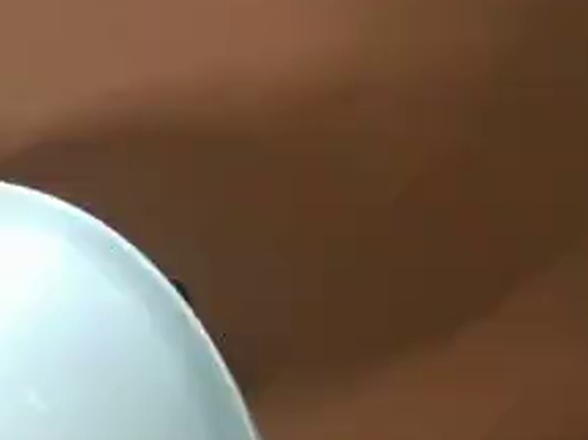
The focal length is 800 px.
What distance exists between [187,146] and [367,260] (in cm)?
9.8

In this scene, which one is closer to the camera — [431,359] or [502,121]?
[502,121]

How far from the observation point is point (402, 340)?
0.373 m

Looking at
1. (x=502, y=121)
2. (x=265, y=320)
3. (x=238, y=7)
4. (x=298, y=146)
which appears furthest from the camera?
(x=265, y=320)

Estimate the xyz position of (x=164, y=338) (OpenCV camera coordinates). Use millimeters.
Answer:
(-27, 25, 163)

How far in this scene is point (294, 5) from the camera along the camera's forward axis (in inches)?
9.97

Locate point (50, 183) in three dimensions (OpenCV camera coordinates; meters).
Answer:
(-0.080, -0.012, 0.266)

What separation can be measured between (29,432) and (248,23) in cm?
13.8

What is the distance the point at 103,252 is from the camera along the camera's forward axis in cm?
16.4

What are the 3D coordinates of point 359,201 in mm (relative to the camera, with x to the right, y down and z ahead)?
(26, -7, 310)

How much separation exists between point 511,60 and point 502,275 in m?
0.113

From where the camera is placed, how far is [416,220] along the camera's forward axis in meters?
0.326

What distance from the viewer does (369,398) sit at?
1.294ft

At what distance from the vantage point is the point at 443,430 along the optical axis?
0.435 metres

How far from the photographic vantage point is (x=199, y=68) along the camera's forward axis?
257 mm

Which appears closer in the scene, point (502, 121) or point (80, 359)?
point (80, 359)

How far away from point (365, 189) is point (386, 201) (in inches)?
0.48

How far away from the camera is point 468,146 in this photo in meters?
0.309

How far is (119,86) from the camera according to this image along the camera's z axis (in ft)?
0.828

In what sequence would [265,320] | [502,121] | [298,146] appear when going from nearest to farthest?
[298,146] → [502,121] → [265,320]

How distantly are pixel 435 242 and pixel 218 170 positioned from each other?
10.5 cm

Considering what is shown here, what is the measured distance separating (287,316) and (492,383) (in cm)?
14.5

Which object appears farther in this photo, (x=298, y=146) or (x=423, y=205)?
(x=423, y=205)
